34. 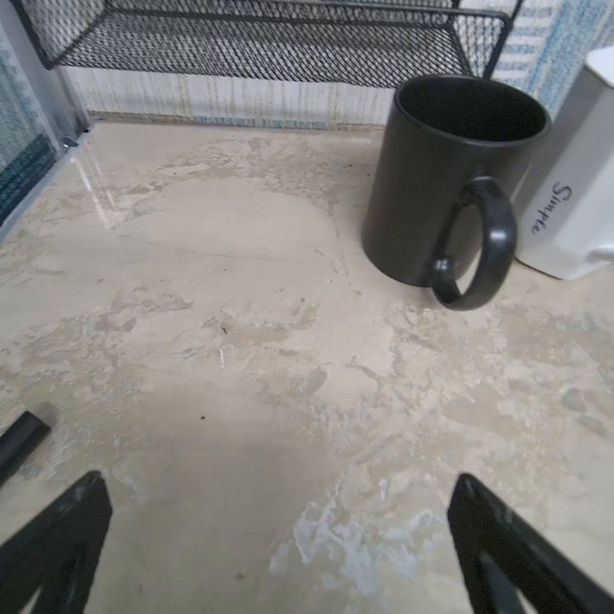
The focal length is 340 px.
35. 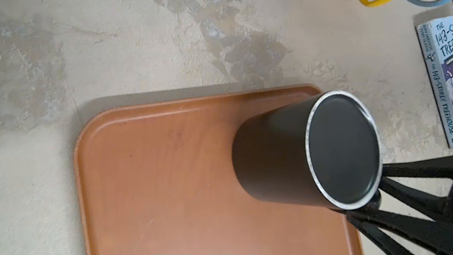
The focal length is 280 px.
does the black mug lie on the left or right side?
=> right
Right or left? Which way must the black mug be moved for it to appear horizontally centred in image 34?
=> left
